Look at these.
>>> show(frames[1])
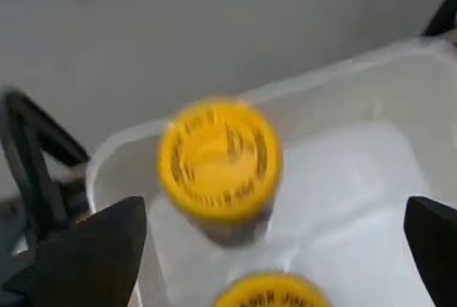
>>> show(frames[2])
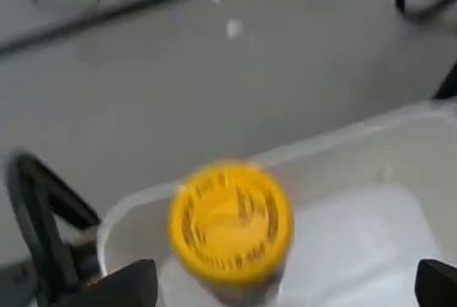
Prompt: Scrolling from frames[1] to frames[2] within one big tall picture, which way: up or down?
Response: up

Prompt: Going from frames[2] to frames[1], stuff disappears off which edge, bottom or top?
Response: top

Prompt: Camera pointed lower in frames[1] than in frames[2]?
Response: yes

